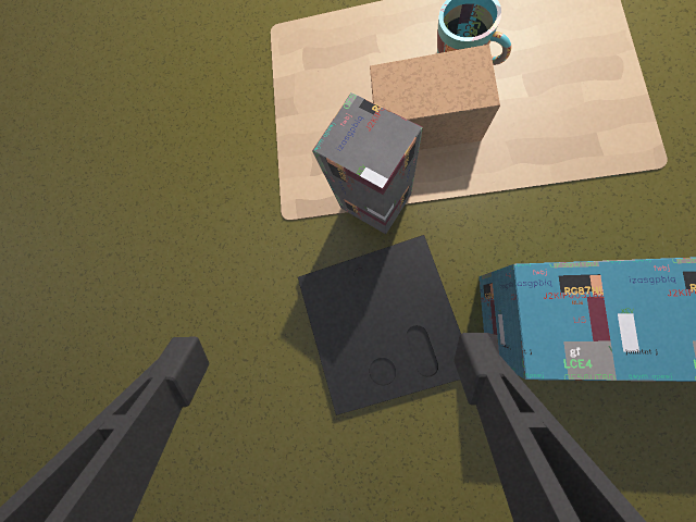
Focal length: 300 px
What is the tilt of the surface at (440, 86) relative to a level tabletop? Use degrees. 0
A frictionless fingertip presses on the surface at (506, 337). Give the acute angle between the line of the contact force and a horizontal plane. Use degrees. 0
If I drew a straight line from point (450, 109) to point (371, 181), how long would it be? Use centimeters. 17
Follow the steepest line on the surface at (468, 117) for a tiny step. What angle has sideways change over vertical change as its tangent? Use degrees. 0
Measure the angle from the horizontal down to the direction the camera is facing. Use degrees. 78
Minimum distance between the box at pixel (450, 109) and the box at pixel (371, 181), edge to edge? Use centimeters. 3
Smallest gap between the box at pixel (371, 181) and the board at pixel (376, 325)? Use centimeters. 2
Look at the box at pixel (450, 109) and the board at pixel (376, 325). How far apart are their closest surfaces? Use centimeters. 12
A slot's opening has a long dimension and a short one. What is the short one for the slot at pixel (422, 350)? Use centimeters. 3
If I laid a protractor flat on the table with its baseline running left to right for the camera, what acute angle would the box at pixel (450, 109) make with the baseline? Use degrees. 4
